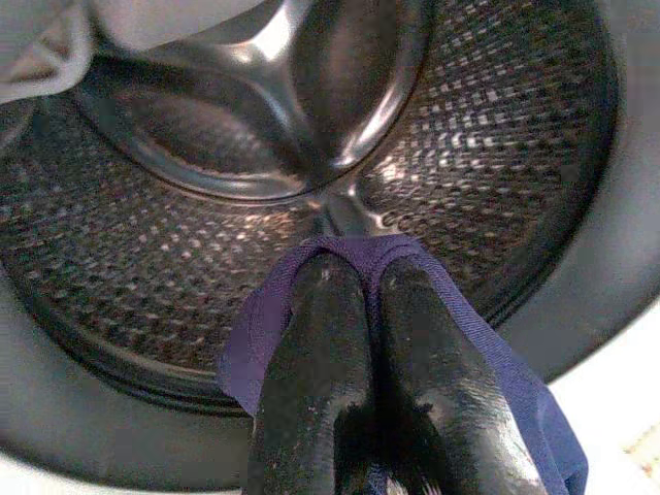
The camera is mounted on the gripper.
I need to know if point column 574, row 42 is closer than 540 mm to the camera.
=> Yes
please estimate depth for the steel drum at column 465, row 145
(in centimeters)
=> It's roughly 44.7 cm from the lens.
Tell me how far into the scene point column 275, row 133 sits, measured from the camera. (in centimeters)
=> Roughly 53.4 cm from the viewpoint.
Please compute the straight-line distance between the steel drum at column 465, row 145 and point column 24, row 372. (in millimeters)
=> Best guess: 417 mm.
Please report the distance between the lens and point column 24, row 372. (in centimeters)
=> Looks like 17.0 cm.
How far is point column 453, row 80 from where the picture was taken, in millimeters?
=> 465 mm or so.
